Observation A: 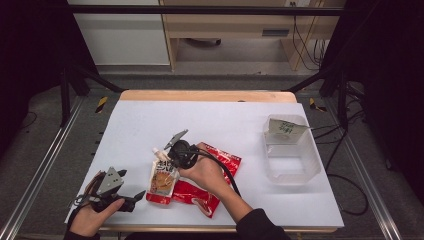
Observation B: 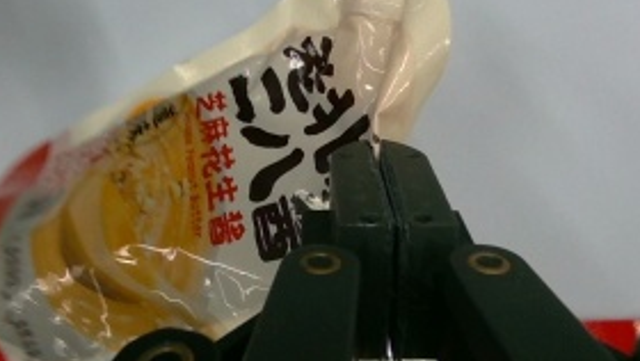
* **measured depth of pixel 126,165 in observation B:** 12.2 cm
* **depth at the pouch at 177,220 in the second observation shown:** 11.5 cm
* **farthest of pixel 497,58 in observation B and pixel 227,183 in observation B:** pixel 497,58 in observation B
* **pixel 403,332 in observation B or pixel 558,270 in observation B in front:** pixel 403,332 in observation B
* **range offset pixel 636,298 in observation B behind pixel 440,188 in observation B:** 6.1 cm
